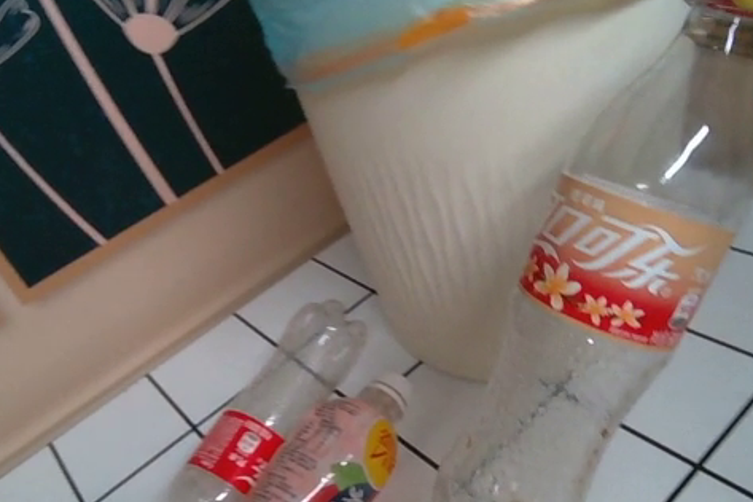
What would you say the width of the orange-red label at (624, 266) is? Answer in meters. Digits only. -> 0.058
For this image, determine the depth of the orange-red label at (624, 266). Answer in meters. Digits only. -> 0.207
